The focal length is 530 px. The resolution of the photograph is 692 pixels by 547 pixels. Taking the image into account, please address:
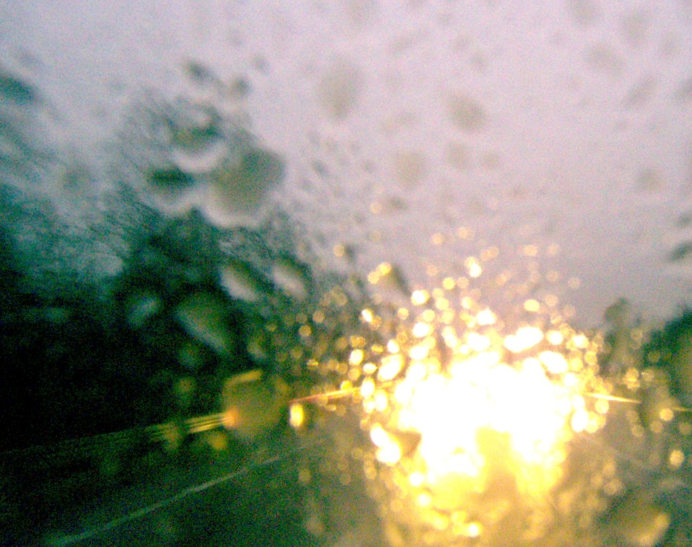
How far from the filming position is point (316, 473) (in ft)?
29.0

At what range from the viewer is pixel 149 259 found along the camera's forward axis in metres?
30.3

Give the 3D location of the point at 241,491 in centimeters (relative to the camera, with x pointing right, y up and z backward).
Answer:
(-149, -316, -776)

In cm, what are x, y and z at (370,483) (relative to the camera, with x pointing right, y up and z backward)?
(35, -313, -769)

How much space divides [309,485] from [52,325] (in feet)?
135

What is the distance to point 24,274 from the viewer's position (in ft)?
82.8

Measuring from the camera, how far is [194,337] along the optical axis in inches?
1154

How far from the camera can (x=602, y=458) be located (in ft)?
27.3

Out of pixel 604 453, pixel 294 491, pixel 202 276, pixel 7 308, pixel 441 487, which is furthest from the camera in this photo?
pixel 202 276

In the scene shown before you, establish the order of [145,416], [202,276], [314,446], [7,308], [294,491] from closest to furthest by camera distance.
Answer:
[294,491] → [314,446] → [145,416] → [7,308] → [202,276]

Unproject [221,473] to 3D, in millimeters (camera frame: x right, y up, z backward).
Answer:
(-2110, -3480, -9418)

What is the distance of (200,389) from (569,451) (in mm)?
22939

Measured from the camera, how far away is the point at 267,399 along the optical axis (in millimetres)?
31102

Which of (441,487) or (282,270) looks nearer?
(441,487)

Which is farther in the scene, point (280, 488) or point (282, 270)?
point (282, 270)

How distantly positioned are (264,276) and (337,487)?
61677 millimetres

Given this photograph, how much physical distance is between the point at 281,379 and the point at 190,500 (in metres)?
30.2

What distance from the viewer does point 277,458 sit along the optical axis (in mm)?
10768

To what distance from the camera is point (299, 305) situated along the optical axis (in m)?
70.1

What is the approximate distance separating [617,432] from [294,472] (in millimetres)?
7676

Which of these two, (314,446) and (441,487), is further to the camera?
(314,446)

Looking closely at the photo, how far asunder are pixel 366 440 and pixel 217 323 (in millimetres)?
18122

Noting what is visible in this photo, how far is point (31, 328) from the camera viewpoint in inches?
952
